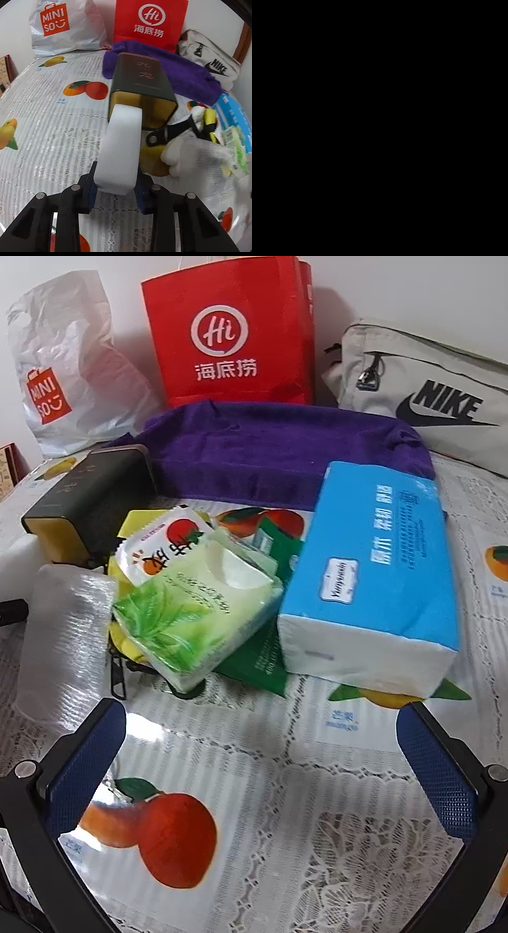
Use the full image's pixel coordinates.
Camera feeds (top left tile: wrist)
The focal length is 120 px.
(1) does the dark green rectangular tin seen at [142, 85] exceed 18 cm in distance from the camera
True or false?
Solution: false
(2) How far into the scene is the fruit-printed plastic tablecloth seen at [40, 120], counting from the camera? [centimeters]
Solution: Roughly 14.7 cm.
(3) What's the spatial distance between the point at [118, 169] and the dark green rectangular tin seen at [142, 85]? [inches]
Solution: Roughly 3.6 in in a straight line.
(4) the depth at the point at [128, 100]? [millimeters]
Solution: Maybe 127 mm.
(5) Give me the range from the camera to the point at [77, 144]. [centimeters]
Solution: 13.8 cm.
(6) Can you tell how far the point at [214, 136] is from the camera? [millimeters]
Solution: The point at [214, 136] sits about 127 mm away.
